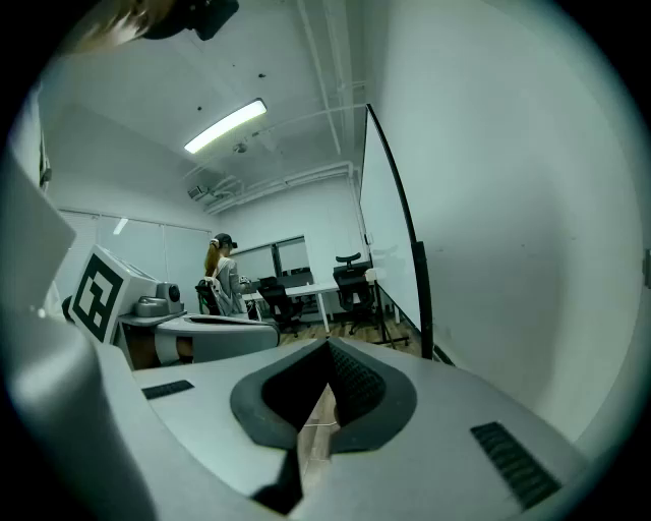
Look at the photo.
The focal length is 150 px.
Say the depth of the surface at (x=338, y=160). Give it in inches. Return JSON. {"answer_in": 109.1}
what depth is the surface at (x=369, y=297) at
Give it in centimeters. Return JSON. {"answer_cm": 211.6}
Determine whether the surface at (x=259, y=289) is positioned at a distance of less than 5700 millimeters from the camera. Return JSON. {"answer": true}
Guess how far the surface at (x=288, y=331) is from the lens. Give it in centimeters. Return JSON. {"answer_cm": 262.0}
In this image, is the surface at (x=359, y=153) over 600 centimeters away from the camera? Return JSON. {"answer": false}
